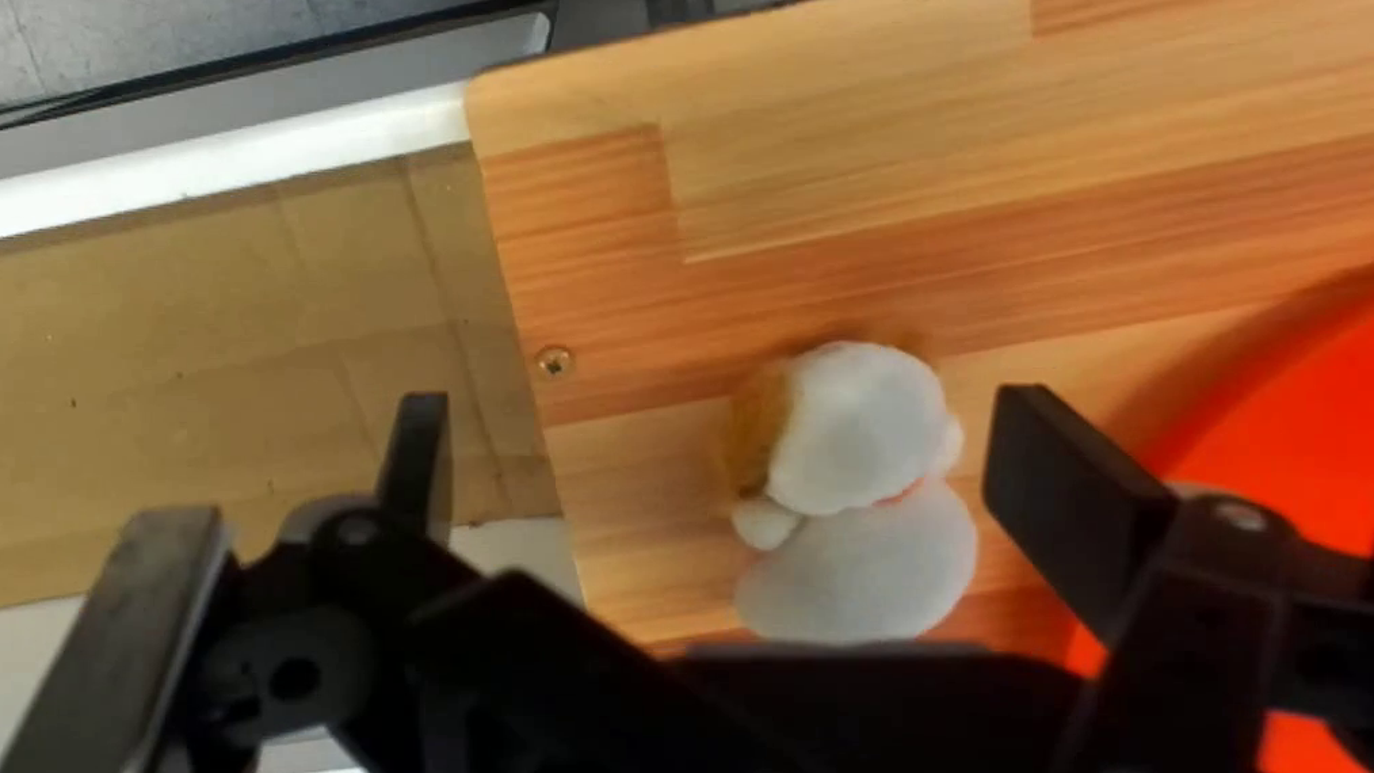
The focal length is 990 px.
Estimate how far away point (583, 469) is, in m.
0.226
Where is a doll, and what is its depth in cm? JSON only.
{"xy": [866, 429], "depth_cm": 19.6}
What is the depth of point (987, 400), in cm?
21.6
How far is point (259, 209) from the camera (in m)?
0.295
